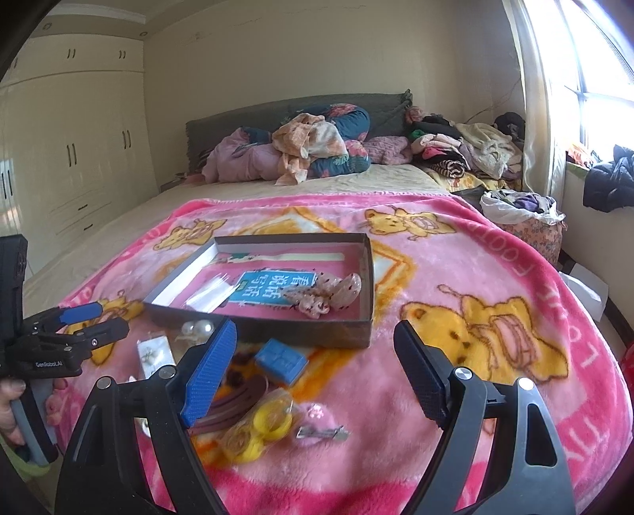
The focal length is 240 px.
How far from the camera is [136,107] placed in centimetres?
187.8

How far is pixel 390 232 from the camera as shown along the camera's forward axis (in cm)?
49.9

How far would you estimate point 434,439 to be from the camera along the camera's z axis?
0.132 m

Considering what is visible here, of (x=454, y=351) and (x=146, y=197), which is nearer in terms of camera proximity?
(x=454, y=351)

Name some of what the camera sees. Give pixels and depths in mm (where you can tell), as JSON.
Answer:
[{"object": "pink hair clip", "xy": [317, 426], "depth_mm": 151}, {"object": "wardrobe", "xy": [71, 158]}, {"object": "brown headband", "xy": [237, 400], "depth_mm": 192}, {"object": "blue box", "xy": [281, 361], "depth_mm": 210}]

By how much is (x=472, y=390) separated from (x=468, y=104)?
2.679 m

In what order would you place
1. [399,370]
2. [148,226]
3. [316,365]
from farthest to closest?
[148,226] > [316,365] > [399,370]

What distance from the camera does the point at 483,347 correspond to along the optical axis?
7.91 inches

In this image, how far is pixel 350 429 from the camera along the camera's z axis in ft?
0.544

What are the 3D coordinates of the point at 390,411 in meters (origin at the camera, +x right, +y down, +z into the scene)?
(0.064, 0.129, 0.171)

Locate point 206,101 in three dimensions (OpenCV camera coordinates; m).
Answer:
(-1.157, -1.697, 2.005)

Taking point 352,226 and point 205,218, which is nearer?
point 352,226

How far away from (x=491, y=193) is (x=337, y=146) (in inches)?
39.81

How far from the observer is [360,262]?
0.402 m

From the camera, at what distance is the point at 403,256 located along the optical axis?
1.324 ft

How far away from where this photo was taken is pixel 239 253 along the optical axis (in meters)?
0.470

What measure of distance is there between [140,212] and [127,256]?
32.95 inches

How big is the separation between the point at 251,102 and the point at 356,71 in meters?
1.068
